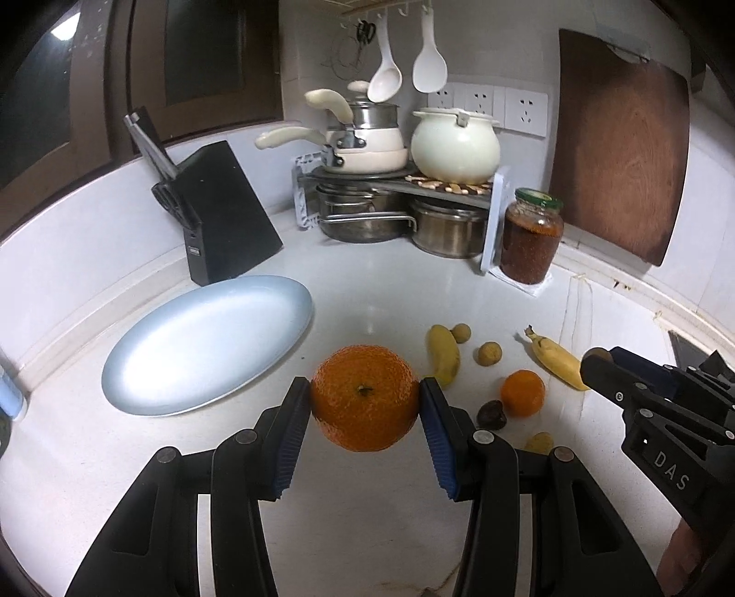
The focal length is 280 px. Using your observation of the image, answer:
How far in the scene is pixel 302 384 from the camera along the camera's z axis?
0.108m

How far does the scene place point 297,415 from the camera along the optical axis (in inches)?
3.65

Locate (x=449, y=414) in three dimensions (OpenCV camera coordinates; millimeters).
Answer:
(28, 34, 86)

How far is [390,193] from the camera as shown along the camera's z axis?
46.8 cm

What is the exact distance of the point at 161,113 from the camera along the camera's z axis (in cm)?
32.5

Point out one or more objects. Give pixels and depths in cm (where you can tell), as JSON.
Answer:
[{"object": "wooden cutting board", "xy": [620, 147]}, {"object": "black knife block", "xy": [221, 211], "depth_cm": 37.5}, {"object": "pale blue oval plate", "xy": [207, 345], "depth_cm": 31.9}]

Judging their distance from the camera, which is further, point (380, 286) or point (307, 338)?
point (380, 286)

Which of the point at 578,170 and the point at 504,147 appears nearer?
the point at 578,170

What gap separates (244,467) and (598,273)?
61.7 centimetres

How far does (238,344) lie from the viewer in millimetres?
319

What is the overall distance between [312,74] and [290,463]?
703mm

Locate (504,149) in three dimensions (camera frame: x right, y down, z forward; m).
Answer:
(0.274, -0.317, 0.437)

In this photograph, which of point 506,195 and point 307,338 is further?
point 506,195

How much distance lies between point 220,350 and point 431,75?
1.775 ft

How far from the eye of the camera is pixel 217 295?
0.383 meters

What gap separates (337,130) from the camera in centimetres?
43.5

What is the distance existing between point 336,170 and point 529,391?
0.464 m

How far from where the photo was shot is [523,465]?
64mm
